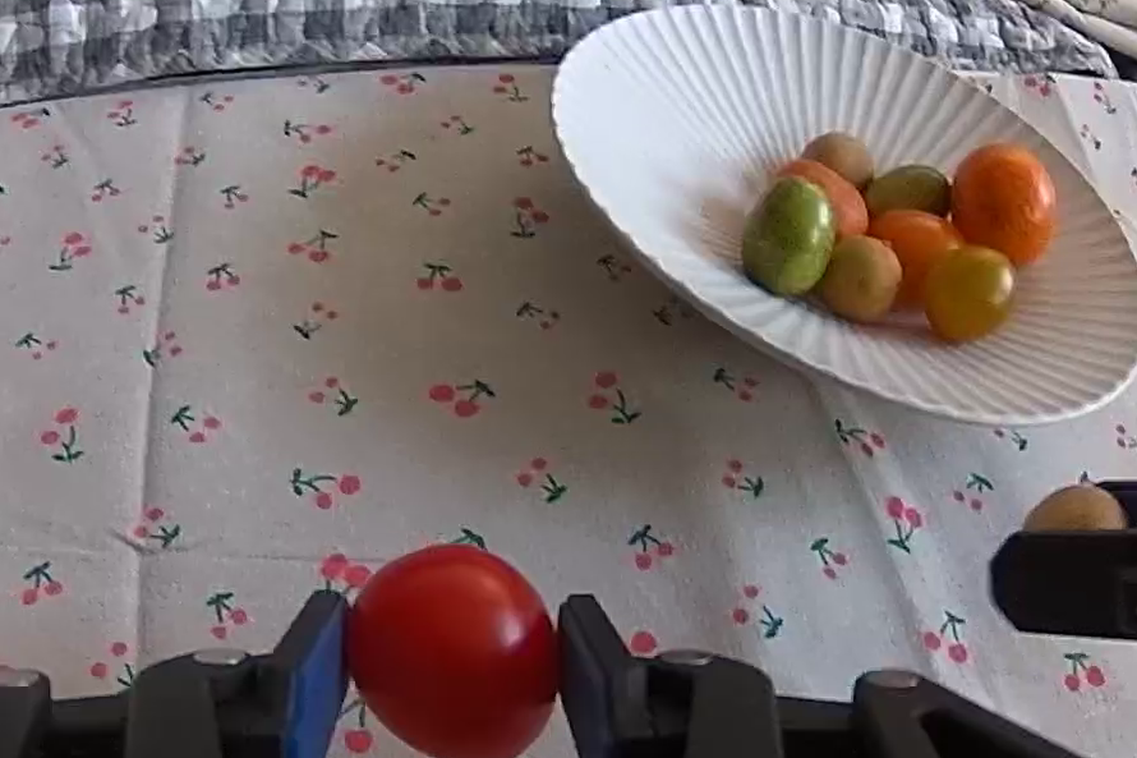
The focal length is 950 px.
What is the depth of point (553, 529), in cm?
24.4
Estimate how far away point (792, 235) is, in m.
0.262
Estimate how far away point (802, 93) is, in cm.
34.8
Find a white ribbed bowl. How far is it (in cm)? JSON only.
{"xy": [676, 110], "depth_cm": 32.7}
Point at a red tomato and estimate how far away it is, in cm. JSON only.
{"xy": [450, 635], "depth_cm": 14.2}
